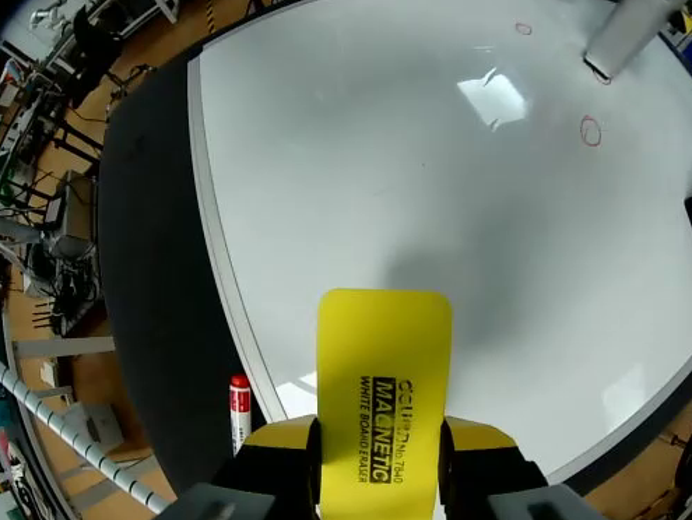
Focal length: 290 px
**Question:** What's the distance to the flat yellow eraser at (383, 372) from the camera position in millimeters?
**Answer:** ~91 mm

**Question:** Distance of the spot at pixel (341, 309) relative to the flat yellow eraser at (383, 372) in millimeters?
**Answer:** ~25 mm

**Question:** Can you measure the spot at pixel (378, 105) to the spot at pixel (364, 337) in millimeters?
**Answer:** ~200 mm

**Question:** Work out how far the spot at pixel (358, 215) is from the spot at pixel (550, 243). (in millimeters)
**Answer:** ~143 mm

**Question:** What's the depth to the spot at pixel (520, 383) in millimeters?
**Answer:** ~166 mm

**Question:** In this image, which is closer: the spot at pixel (341, 309) or the spot at pixel (378, 105)?
**Answer:** the spot at pixel (341, 309)

**Question:** How far into the scene is the spot at pixel (550, 243), counting from the camera in millimeters?
**Answer:** ~179 mm

